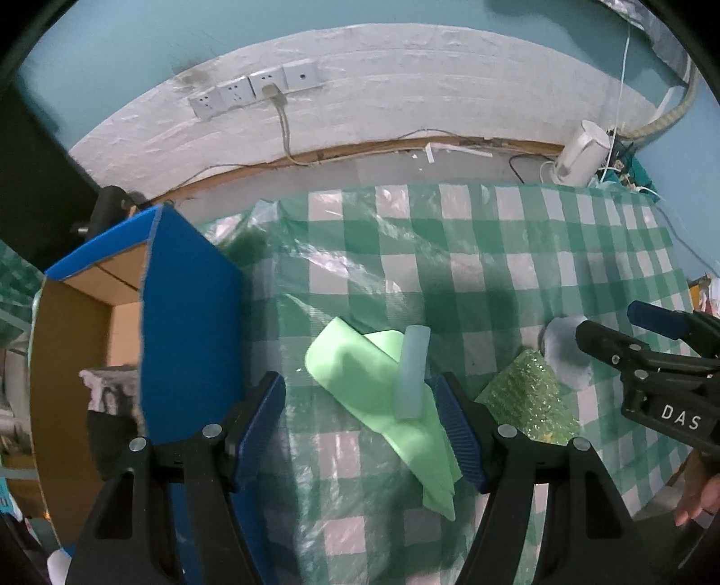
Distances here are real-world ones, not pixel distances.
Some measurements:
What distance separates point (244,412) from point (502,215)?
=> 0.258 m
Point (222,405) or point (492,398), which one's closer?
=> point (222,405)
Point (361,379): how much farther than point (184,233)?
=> 0.044 m
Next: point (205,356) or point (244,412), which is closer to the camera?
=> point (244,412)
